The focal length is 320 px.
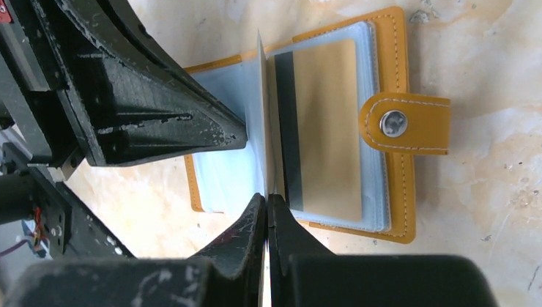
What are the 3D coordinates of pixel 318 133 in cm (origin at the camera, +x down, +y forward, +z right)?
(-1.0, 16.0, 2.4)

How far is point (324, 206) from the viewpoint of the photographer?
0.538ft

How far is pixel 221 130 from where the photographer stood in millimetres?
182

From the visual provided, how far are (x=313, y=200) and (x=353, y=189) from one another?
0.080 feet

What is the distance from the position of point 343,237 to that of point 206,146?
0.095 metres

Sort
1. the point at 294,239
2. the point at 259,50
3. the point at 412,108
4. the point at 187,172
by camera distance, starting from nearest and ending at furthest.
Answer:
the point at 294,239, the point at 412,108, the point at 259,50, the point at 187,172

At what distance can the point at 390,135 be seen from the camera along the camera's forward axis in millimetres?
114

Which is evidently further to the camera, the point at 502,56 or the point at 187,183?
the point at 187,183

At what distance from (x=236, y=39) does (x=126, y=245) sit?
239 mm

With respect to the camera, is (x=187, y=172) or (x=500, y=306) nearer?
(x=500, y=306)

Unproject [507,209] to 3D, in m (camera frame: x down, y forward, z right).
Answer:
(0.024, 0.129, 0.099)

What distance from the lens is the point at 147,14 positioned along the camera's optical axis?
0.248m

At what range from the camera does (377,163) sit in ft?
0.469

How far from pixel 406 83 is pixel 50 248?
47.2 cm

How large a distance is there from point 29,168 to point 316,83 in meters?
0.446

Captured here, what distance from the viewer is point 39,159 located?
0.515 ft

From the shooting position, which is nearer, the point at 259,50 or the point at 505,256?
the point at 505,256

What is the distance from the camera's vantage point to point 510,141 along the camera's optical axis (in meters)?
0.125

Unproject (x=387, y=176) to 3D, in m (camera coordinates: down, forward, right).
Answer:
(0.011, 0.143, 0.053)

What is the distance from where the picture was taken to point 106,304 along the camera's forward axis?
0.100 feet

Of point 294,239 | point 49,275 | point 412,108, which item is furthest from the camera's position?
point 412,108

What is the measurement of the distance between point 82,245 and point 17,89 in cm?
29.9

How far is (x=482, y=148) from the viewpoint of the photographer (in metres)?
0.131
